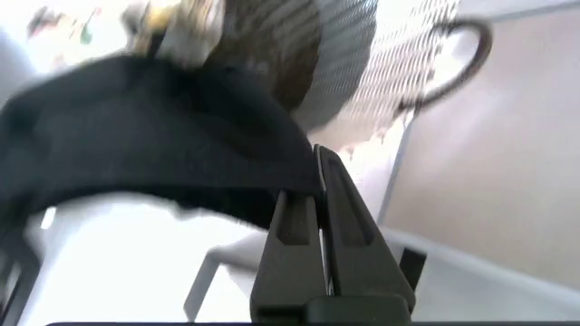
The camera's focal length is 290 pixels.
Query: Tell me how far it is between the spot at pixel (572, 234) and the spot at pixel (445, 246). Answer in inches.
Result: roughly 11.5 in
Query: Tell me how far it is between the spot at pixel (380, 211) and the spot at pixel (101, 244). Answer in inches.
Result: roughly 34.4 in
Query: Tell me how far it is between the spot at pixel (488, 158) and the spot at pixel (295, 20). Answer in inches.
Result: roughly 27.4 in
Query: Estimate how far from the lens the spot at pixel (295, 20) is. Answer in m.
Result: roughly 0.678 m
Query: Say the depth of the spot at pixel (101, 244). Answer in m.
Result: roughly 0.615 m
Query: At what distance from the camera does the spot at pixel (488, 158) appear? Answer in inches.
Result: roughly 34.4 in
